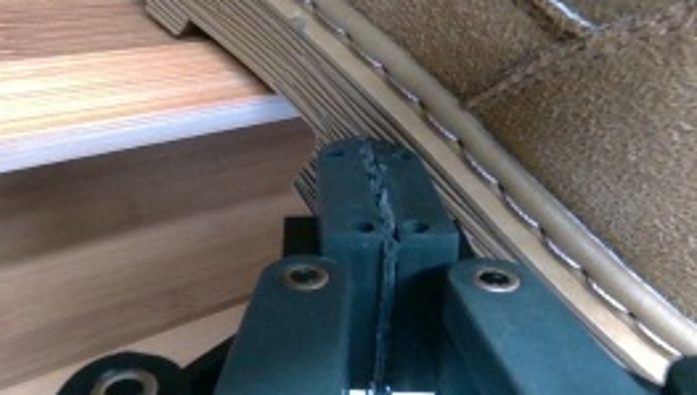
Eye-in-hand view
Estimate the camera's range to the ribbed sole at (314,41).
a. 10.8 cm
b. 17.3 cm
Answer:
a
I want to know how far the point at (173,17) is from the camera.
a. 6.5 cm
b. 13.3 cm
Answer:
b
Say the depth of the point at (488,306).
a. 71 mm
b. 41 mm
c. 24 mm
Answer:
a
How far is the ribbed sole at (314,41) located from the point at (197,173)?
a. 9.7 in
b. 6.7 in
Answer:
a
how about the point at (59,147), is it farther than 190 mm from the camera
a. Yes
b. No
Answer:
b
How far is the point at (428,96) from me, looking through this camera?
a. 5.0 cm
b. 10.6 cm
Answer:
b
